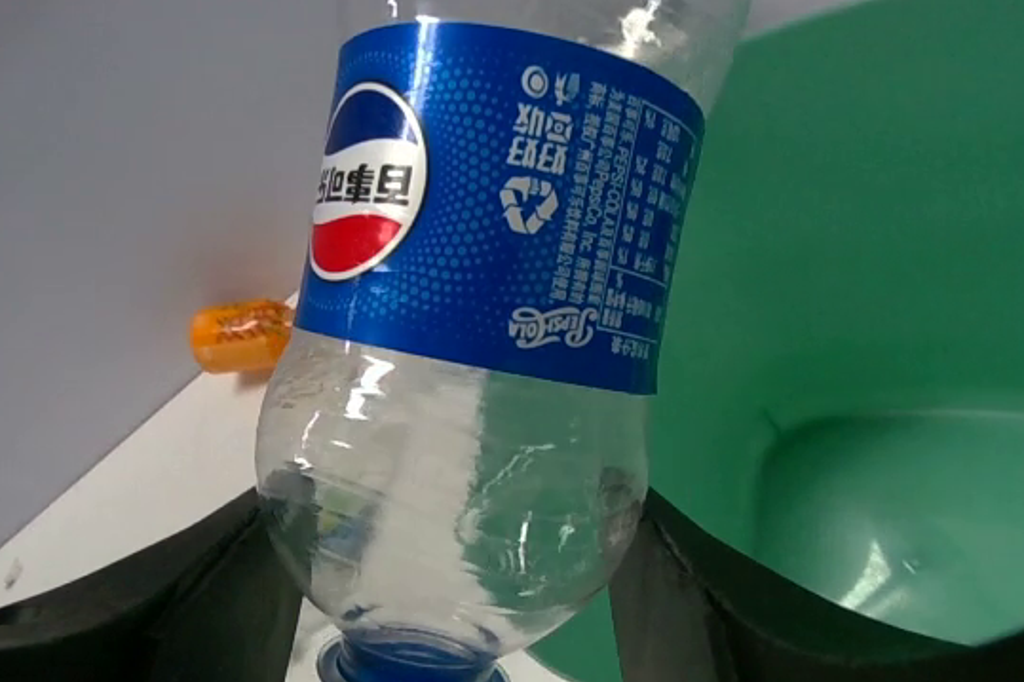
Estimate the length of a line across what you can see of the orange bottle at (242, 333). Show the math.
True size: about 6.2 cm
Endpoints: (241, 303), (244, 371)
Size in pixels = sqrt((244 - 241)^2 + (371 - 303)^2) = 68 px
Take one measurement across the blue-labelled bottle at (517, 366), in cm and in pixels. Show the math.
True size: about 5.6 cm
Endpoints: (296, 330), (654, 389)
Size in pixels = sqrt((654 - 296)^2 + (389 - 330)^2) = 363 px
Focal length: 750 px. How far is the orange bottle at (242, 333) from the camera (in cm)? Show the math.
Distance from the camera = focal length * true size / size in pixels = 750 * 6.2 / 68 = 68.4 cm
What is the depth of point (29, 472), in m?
0.76
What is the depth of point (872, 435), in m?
0.39
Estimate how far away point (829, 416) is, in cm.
40.6
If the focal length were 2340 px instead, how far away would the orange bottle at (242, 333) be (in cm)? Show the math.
Distance from the camera = focal length * true size / size in pixels = 2340 * 6.2 / 68 = 213.4 cm
